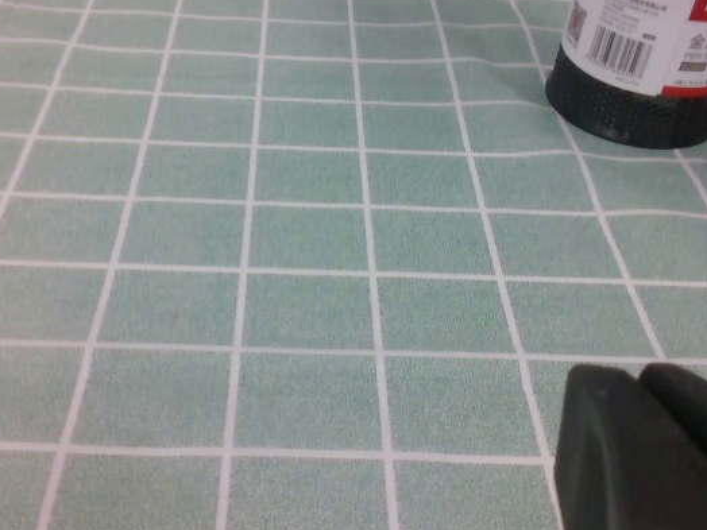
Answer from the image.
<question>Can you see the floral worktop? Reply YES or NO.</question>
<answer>NO.</answer>
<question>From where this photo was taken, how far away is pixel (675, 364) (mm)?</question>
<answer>279 mm.</answer>
